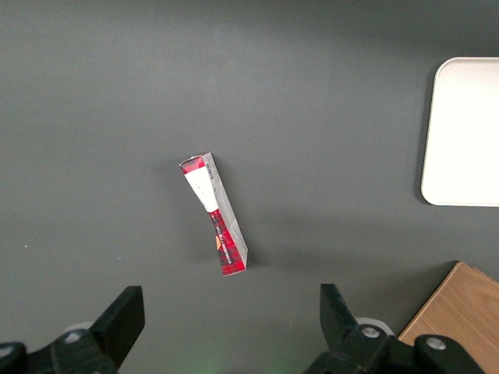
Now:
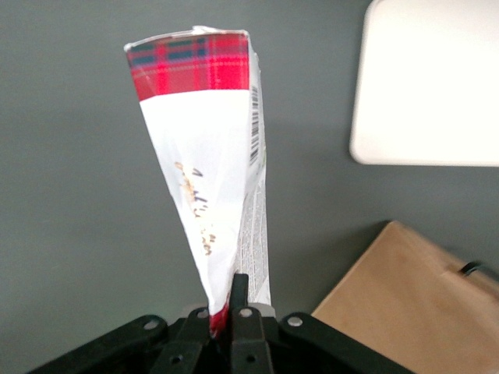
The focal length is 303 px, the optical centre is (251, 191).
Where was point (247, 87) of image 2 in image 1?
moved
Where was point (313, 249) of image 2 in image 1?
[383, 290]
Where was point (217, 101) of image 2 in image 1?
out of view
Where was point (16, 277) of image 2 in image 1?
[80, 318]
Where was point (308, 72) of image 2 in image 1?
[382, 123]
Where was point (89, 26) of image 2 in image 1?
[192, 84]
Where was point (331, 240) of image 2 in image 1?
[401, 280]
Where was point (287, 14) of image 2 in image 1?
[365, 76]
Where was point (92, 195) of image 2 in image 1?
[171, 233]
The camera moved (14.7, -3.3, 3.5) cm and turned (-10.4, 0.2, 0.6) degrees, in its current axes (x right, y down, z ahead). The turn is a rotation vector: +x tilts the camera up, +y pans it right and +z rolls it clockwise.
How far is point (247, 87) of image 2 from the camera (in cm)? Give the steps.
Match in image 1: it moved, so can't triangulate
Estimated depth ~ 10.4 cm
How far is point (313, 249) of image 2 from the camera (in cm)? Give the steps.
Match in image 1: (383, 290)
Lens distortion: small
With the camera's turn undone = (383, 290) rotated by (10.4, -0.2, -0.6) degrees = (377, 231)
Shift in x = 377 - 313 = 64 px
Pixels from centre = 377 - 251 = 126 px
Depth = (focal length * move right - pixels from centre * move ahead) / shift = (303 * 14.7 - 126 * 3.5) / 64 = (4454.1 - 441) / 64 = 4013.1 / 64 = 62.7 cm
